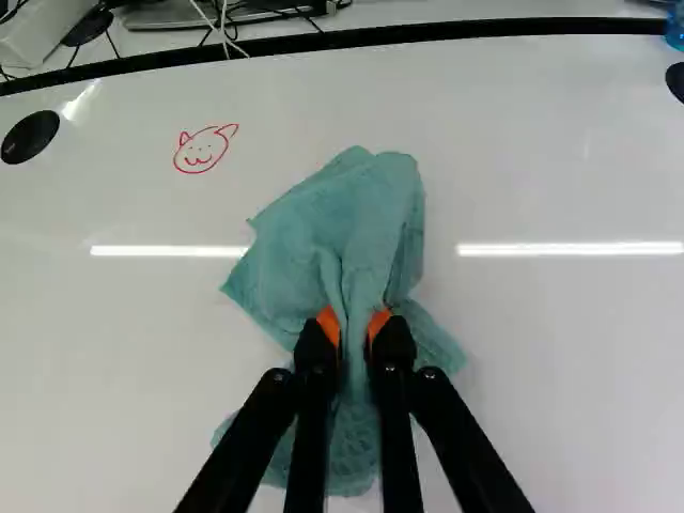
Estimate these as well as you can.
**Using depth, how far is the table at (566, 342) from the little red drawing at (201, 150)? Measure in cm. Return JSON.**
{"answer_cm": 39.3}

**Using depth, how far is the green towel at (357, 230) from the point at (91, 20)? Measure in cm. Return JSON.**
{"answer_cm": 60.4}

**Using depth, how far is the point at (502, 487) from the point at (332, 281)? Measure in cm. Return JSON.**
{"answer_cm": 10.9}

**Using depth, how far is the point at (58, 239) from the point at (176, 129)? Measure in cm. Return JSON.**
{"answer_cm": 17.3}

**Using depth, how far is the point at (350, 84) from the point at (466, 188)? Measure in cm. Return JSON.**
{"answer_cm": 18.7}

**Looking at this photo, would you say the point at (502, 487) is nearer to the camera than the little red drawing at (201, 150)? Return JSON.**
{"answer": true}

